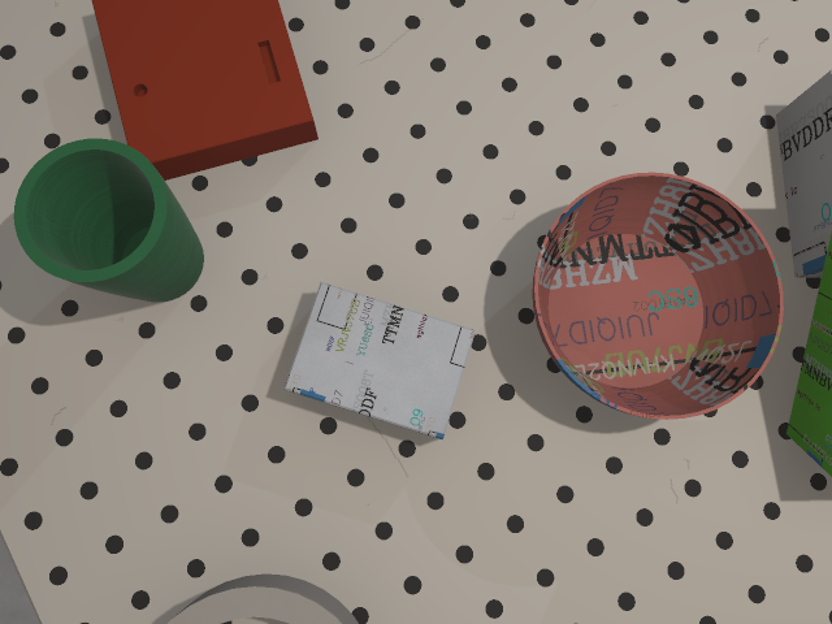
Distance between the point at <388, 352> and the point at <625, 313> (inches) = 4.5
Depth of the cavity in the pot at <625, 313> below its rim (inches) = 1.6
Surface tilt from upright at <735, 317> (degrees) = 22
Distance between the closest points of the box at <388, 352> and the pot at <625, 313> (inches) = 1.0
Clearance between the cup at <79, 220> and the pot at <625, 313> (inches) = 5.5
